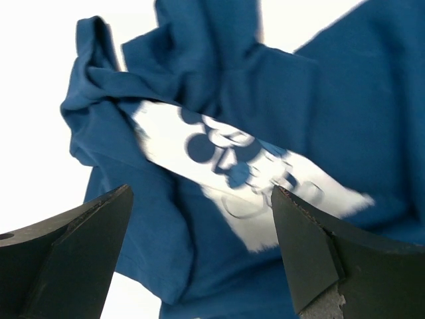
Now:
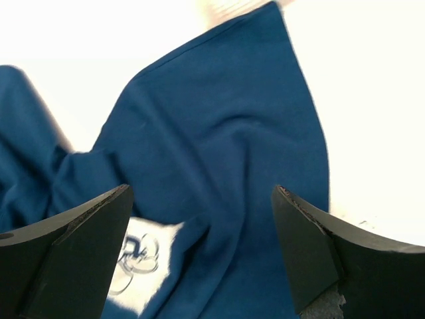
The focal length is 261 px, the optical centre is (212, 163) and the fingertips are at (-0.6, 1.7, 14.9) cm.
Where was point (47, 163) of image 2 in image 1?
[238, 47]
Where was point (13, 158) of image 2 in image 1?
[206, 26]
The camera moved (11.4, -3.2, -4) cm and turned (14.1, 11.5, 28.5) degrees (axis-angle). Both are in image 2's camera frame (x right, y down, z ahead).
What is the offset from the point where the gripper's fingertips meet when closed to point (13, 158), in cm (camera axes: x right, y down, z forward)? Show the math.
Same point in image 1: (206, 26)
Lens distortion: small
Corrected for the turn = (206, 26) rotated by (-14.1, -11.5, -28.5) degrees = (110, 124)
Disparity in x = 110 - 13 = 97 px
Pixels from centre = 110 - 212 = -102 px
Depth = (focal length · move right - pixels from centre · move ahead) / disparity = (261 · 11.4 - (-102) · (-4)) / 97 = (2975.4 - 408) / 97 = 2567.4 / 97 = 26.5 cm
Right of the camera ≈ -20.5 cm
Down from the camera ≈ -0.5 cm
From the fingertips = (right, down, depth) - fingertips = (-20.5, -0.5, 26.5) - (-0.6, 1.7, 14.9) = (-19.9, -2.2, 11.6) cm
Between the fingers? no
